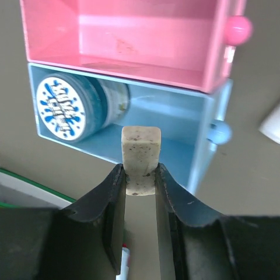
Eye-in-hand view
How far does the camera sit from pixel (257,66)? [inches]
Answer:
~7.2 inches
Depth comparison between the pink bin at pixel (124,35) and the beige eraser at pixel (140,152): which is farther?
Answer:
the pink bin
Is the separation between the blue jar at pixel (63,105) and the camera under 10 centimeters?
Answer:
no
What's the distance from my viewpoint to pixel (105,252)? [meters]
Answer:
~0.074 meters
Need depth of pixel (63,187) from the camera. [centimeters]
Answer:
~36.2 centimeters
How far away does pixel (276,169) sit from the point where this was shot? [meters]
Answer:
~0.202 meters
